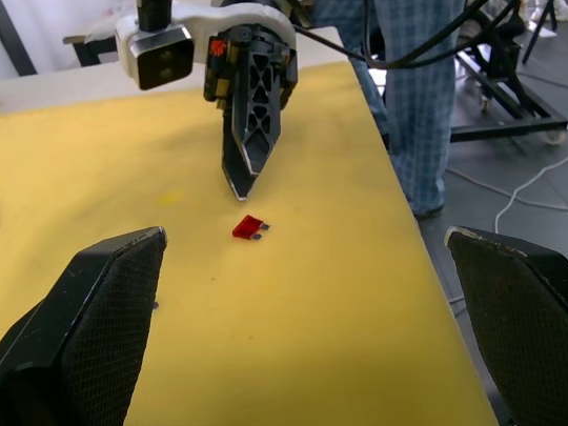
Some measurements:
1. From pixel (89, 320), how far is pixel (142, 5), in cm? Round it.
The distance is about 24 centimeters.
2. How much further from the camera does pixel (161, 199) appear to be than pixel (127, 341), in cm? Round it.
By about 24 centimeters.
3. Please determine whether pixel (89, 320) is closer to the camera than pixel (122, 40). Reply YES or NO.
YES.
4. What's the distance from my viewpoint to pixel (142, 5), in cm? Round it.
About 25 centimeters from the camera.
